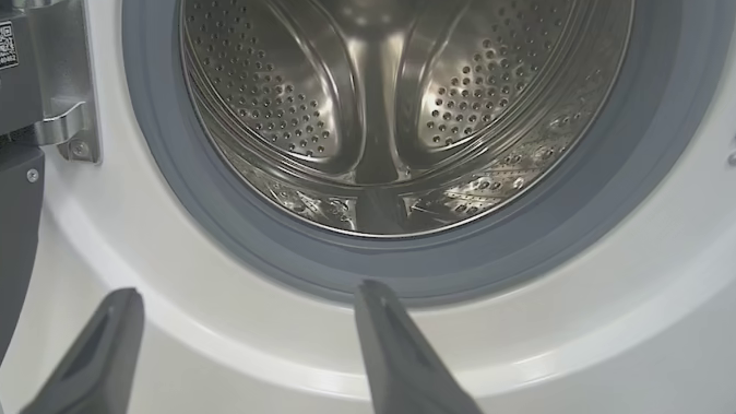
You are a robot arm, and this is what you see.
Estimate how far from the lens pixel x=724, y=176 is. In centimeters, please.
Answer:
35.0 cm
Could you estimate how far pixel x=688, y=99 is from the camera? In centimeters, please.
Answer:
32.1 cm
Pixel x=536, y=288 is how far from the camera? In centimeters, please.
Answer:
38.9 cm
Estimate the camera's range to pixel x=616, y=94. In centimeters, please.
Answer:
34.7 cm
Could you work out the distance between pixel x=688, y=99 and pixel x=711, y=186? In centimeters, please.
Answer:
6.3 cm
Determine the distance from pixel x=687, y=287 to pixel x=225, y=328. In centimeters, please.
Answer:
30.4 cm
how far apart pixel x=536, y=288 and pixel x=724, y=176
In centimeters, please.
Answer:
12.4 cm
